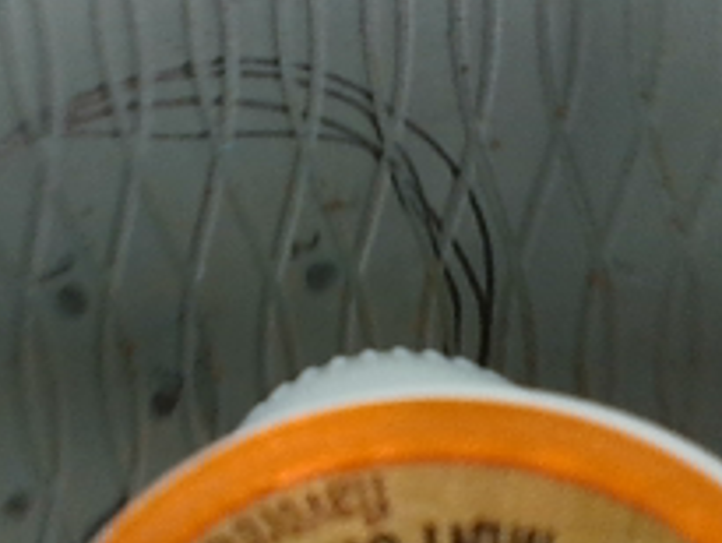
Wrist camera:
depth to the point at column 399, row 79	12 cm
the point at column 653, row 202 depth (from camera)	13 cm
camera depth of the point at column 639, row 209	13 cm
Euclidean the point at column 61, row 410–the point at column 639, row 209	7 cm
range to the point at column 540, row 139	13 cm
the point at column 121, row 213 z distance from camera	13 cm
the point at column 484, row 255 depth (from camera)	13 cm
the point at column 399, row 79 / the point at column 121, row 213 distance	4 cm
